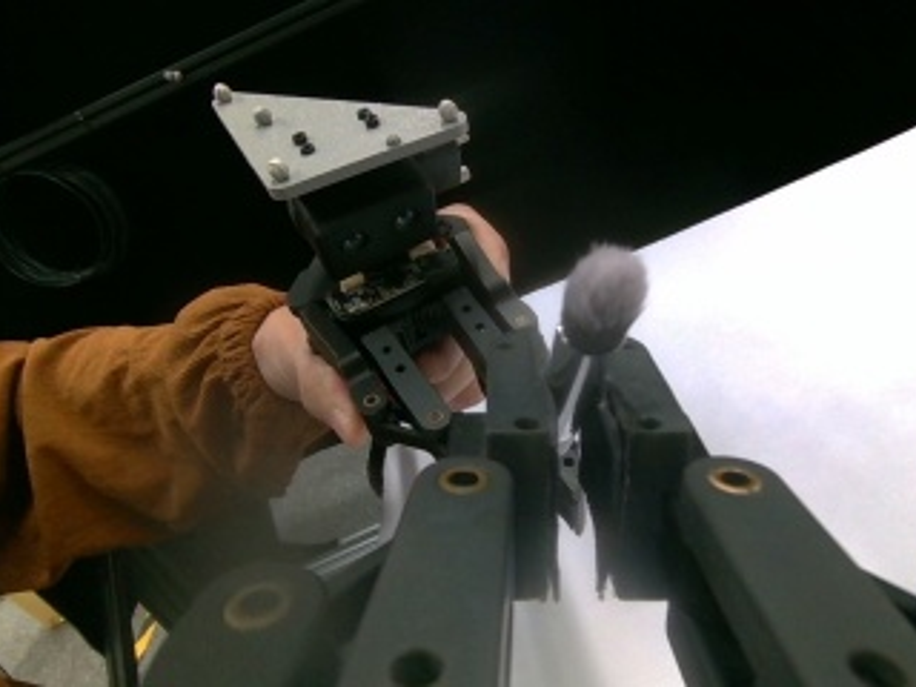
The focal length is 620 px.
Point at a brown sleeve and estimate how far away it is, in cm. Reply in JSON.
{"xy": [87, 436], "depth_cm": 34.5}
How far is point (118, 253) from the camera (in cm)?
88.4
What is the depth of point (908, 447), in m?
0.24
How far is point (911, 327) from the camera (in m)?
0.30
